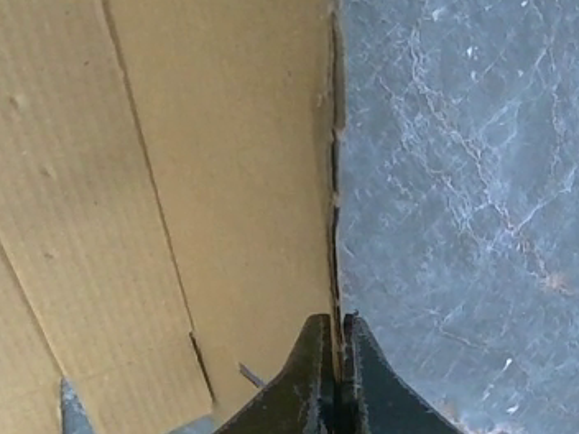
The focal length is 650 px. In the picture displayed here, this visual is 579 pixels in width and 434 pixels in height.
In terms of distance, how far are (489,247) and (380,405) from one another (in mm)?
250

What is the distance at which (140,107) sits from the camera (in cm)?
21.6

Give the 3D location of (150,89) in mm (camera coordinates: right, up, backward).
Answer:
(-44, 41, -213)

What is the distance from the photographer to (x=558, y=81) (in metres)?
0.298

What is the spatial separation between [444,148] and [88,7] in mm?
155

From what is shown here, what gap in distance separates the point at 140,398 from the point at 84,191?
8.7cm

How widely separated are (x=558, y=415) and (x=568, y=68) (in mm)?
264

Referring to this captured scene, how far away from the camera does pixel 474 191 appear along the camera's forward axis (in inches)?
11.87

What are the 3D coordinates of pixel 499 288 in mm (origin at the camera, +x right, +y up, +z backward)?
(115, -39, -342)

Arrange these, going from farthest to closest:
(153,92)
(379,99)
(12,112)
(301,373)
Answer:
(379,99) > (153,92) > (12,112) > (301,373)

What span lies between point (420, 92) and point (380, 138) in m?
0.025

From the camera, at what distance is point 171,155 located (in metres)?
0.220

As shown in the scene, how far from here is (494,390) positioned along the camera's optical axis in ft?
1.258

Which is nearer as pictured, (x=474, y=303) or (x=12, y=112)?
(x=12, y=112)

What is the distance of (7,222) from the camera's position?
20.2 centimetres

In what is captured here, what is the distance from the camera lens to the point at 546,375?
40.9 centimetres

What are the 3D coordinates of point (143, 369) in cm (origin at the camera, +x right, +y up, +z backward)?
(-5.5, -5.8, -24.7)

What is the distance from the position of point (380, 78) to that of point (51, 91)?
118mm

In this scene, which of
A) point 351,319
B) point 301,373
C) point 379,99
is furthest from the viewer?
point 379,99

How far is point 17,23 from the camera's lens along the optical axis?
186 mm

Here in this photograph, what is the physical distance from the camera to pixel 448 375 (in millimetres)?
353

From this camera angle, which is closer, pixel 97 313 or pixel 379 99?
pixel 97 313

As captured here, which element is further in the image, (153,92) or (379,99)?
(379,99)
